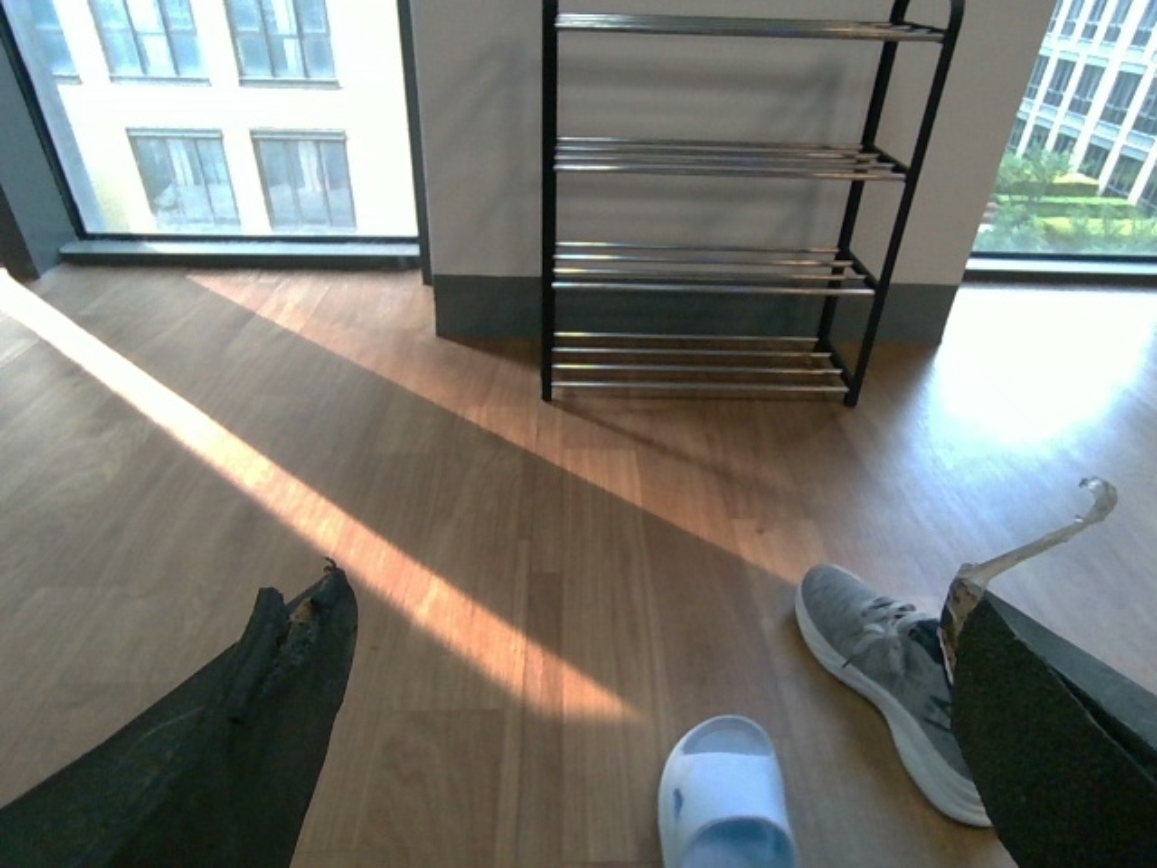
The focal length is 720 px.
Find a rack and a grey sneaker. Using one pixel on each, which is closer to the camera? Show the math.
Rack: at (648, 362), depth ≈ 121.7 cm
Grey sneaker: at (865, 637), depth ≈ 66.8 cm
Comparison: 66.8 < 121.7
Answer: grey sneaker
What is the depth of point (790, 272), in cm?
126.9
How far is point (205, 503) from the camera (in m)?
0.879
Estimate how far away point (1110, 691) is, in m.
0.075
